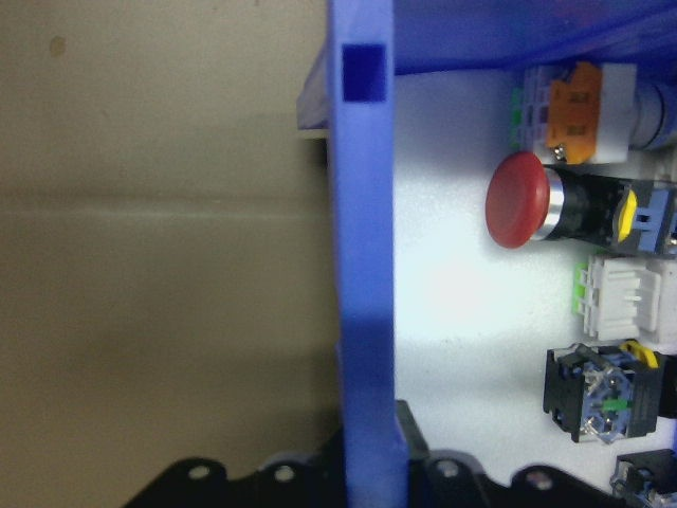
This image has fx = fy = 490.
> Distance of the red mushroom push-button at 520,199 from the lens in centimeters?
19.1
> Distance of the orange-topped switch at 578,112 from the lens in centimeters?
18.6
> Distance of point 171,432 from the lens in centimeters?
25.0
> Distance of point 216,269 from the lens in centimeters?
23.6
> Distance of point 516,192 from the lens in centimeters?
19.4
